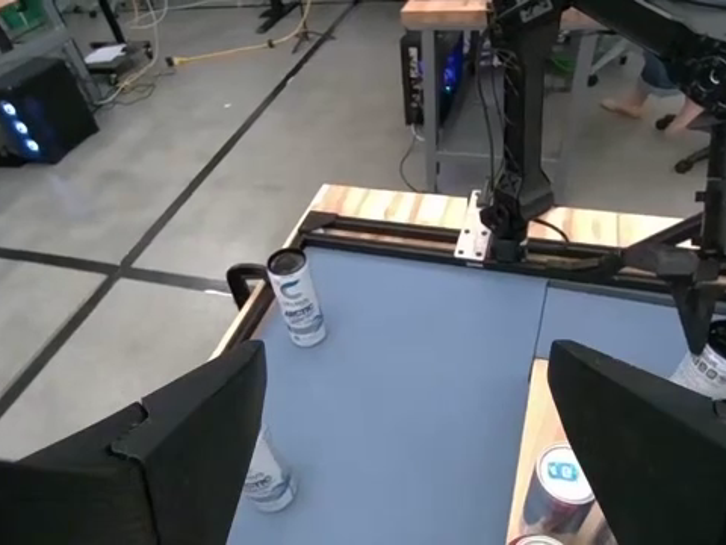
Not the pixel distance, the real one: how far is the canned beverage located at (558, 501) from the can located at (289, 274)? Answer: That's roughly 403 millimeters.
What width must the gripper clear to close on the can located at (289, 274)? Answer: Looks like 52 millimeters.
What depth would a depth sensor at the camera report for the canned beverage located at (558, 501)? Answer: Approximately 389 millimeters.
